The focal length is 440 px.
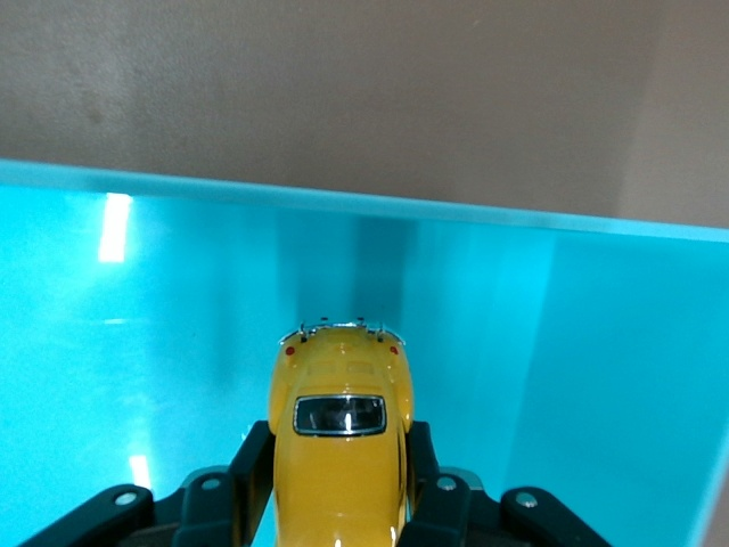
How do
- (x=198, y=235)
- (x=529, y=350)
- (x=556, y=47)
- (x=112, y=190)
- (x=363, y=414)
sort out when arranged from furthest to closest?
(x=529, y=350) > (x=556, y=47) > (x=198, y=235) > (x=112, y=190) > (x=363, y=414)

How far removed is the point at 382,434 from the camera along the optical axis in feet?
0.401

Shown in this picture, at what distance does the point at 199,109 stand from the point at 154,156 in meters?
0.024

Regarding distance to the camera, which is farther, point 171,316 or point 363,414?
point 171,316

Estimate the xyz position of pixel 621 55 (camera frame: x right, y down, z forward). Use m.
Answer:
(0.122, -0.108, 0.211)

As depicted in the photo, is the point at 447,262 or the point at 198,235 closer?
the point at 198,235

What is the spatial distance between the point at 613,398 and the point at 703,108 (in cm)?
16.5

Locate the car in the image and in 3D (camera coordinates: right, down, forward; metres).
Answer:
(341, 398), at (-0.008, 0.033, 0.123)

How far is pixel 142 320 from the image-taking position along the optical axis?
17.6 cm

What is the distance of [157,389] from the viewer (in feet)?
0.608

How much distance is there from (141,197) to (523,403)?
0.718 ft

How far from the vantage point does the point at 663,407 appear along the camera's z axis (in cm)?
17.9

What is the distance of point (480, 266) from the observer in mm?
217

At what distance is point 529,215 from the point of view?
138 millimetres

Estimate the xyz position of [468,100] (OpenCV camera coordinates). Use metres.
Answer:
(0.044, -0.078, 0.194)

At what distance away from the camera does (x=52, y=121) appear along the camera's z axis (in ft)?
0.491

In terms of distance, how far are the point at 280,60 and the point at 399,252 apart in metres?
0.092

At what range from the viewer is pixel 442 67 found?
0.186m
